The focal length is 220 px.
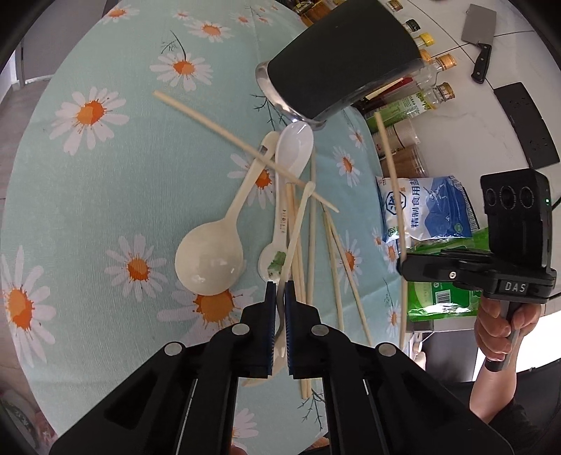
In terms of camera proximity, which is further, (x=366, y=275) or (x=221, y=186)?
(x=366, y=275)

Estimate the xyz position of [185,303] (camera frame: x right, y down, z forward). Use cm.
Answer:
(-5.9, 4.2, 11.8)

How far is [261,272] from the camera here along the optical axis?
0.516ft

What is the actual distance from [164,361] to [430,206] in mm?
387

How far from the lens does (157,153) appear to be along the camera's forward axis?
121mm

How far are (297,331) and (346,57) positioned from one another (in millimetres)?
220

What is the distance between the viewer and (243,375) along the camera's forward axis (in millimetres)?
64

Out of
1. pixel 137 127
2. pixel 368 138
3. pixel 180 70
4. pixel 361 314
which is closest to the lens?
pixel 137 127

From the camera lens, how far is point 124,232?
10.1 centimetres

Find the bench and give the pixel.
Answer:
(88, 182)

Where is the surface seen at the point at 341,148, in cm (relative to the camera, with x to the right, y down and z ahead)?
(8.5, -12.1, 28.3)

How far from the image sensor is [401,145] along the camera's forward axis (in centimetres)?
32.4

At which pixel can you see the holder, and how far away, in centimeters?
(337,60), 15.0 centimeters

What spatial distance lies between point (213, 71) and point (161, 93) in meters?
0.070

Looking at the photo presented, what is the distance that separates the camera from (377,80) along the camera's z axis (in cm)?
16.2

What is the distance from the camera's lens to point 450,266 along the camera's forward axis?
0.397 ft

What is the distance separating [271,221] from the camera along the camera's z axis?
0.174m

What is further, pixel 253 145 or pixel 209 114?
pixel 253 145

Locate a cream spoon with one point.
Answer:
(298, 224)

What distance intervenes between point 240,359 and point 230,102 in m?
0.200
